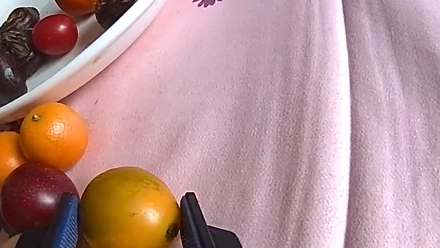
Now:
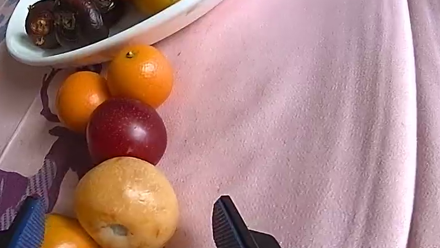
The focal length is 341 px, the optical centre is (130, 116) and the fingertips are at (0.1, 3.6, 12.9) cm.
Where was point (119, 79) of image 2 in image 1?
[29, 144]
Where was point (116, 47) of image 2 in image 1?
[33, 103]
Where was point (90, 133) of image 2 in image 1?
[1, 203]
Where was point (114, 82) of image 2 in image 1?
[26, 146]
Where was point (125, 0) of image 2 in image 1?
[41, 49]
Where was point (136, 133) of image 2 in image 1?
[44, 203]
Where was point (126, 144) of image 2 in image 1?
[35, 215]
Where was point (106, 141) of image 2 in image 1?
[16, 211]
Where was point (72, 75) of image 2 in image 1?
out of view
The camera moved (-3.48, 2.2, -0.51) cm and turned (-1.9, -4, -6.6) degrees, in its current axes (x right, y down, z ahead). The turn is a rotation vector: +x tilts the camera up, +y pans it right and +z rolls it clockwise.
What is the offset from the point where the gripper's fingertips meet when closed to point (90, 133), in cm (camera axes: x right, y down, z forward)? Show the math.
Match in image 1: (1, 203)
Lens distortion: too large to triangulate
Estimated depth ≈ 16.1 cm
Right of the camera = (x - centre x) * depth / focal length = (90 - 130) * 16.1 / 341 = -1.9 cm
Down from the camera = (y - centre y) * depth / focal length = (133 - 116) * 16.1 / 341 = 0.8 cm
Offset = (right, down, depth) - fingertips = (-1.9, 0.8, 16.1) - (0.1, 3.6, 12.9) = (-2.0, -2.8, 3.2) cm
Would the fingertips close on that exact spot? no
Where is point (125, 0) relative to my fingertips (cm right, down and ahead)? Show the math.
Match in image 1: (41, 49)
Lens distortion: small
Corrected for the turn = (41, 49) rotated by (1.9, 4, 6.6) degrees = (74, 30)
Shift in x = 74 - 125 = -51 px
Pixels from centre = 74 - 130 = -56 px
Depth = (focal length * move right - pixels from centre * move ahead) / shift = (341 * (-3.48) - (-56) * (-0.51)) / (-51) = (-1186.68 - 28.56) / (-51) = -1215.24 / (-51) = 23.8 cm
Right of the camera ≈ -0.3 cm
Down from the camera ≈ -8.5 cm
Offset = (right, down, depth) - fingertips = (-0.3, -8.5, 23.8) - (0.1, 3.6, 12.9) = (-0.4, -12.1, 10.9) cm
Would the fingertips close on that exact spot? no
